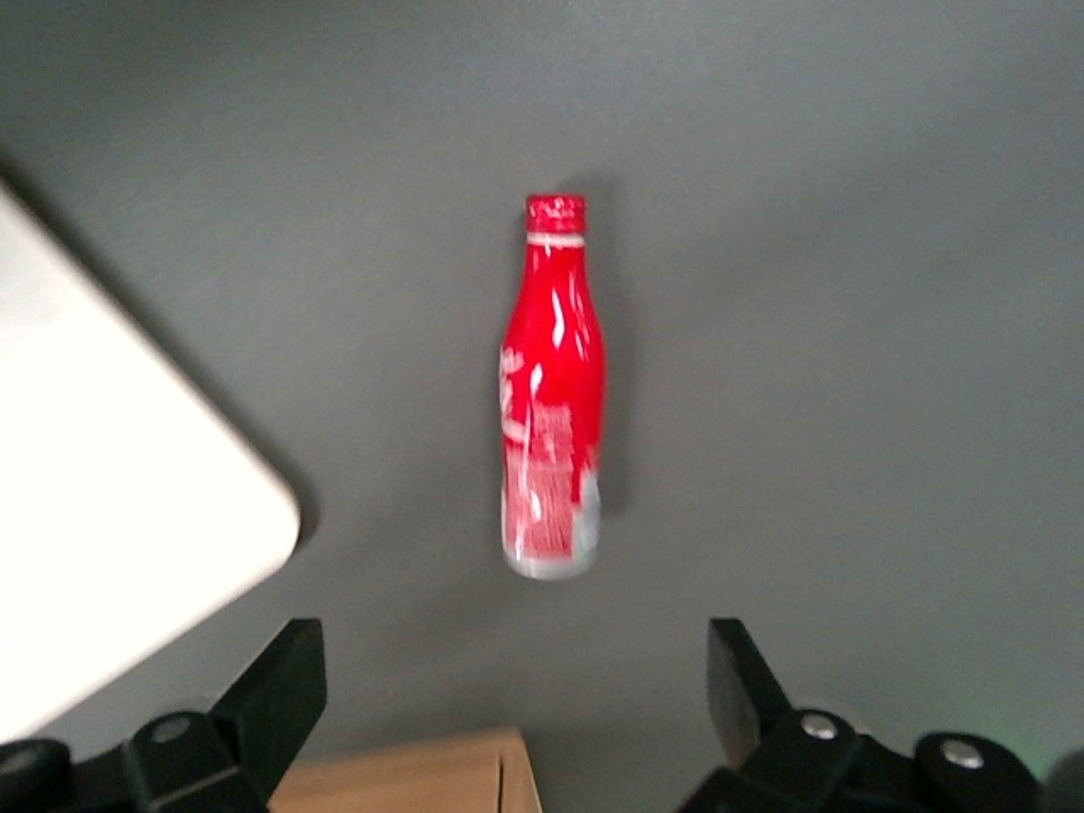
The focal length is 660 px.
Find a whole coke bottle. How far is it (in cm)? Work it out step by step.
Pixel: (549, 398)
Edge pixels: (552, 195), (552, 580)
Span in pixels = 580 - 195 = 385 px
Physical span: about 19.4 cm
Distance = focal length * physical span / span in pixels = 660 * 19.4 / 385 = 33.3 cm
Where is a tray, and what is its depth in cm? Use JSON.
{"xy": [102, 507], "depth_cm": 36.0}
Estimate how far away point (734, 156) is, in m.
0.325
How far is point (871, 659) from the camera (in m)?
0.436
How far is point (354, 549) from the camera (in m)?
0.384
